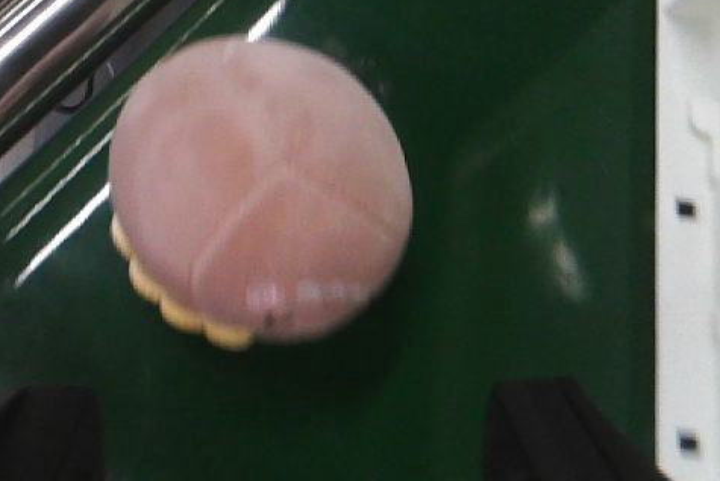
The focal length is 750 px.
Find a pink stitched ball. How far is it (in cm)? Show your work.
Position in the image: (261, 191)
Opposite edges: (243, 38), (276, 341)
Span in the image = √((276 − 243)² + (341 − 38)²) = 305 px
Real span ≈ 8.9 cm
Depth = focal length × real span / span in the image = 750 × 8.9 / 305 = 21.9 cm
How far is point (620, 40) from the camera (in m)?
0.294
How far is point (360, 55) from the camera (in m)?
0.290
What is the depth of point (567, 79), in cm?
29.0
